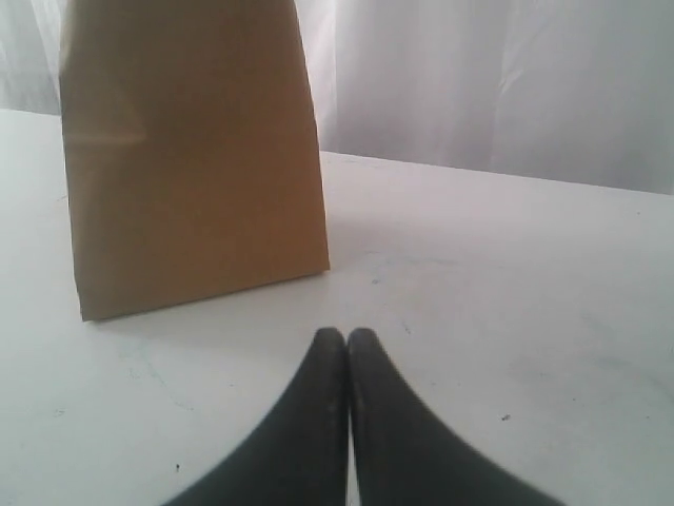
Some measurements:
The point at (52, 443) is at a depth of 32 cm.
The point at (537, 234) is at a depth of 57 cm.
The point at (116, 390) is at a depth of 36 cm.
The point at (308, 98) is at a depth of 40 cm.
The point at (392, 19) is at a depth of 73 cm.
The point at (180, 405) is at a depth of 35 cm.
